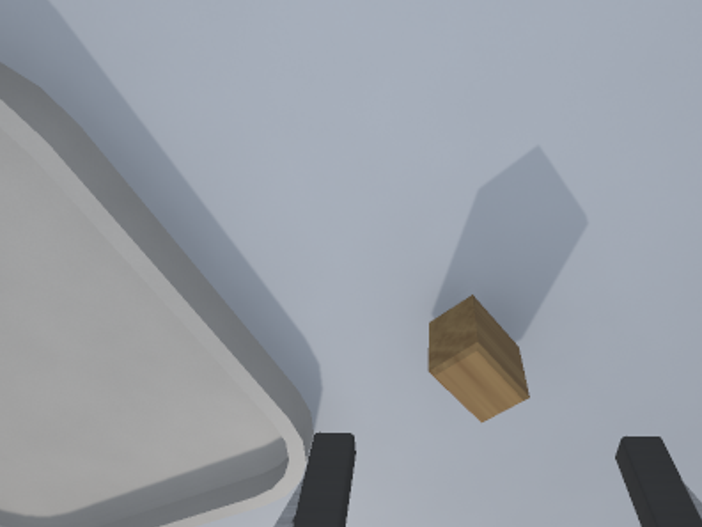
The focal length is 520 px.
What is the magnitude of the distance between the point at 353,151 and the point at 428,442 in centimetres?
11.2

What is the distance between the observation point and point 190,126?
0.14m

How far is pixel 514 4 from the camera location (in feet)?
0.39

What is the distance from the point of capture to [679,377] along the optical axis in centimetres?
15.9

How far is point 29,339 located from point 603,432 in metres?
0.20

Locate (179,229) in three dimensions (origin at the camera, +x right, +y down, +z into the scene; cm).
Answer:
(-4.9, -0.9, 15.9)

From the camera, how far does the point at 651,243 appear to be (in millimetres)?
139

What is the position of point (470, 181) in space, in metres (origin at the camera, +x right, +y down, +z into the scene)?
(0.032, -0.022, 0.139)

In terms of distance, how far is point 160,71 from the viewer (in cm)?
13.8

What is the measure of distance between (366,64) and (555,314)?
0.09m

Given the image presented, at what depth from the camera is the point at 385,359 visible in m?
0.17

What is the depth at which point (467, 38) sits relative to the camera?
12.3cm

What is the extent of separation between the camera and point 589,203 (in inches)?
5.38
